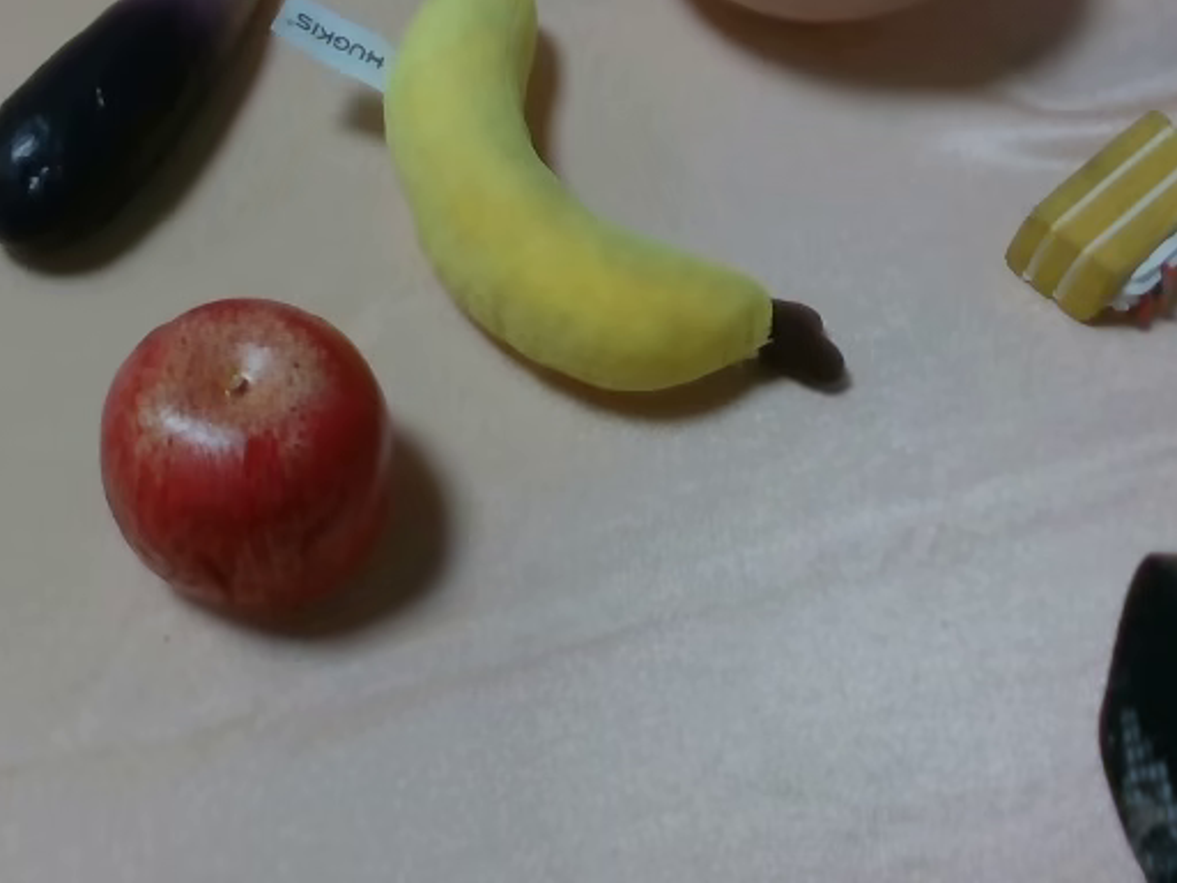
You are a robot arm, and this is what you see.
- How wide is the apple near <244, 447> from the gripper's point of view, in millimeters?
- Best guess: 69 mm.
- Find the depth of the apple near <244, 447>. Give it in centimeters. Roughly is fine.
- It's about 33 cm away.
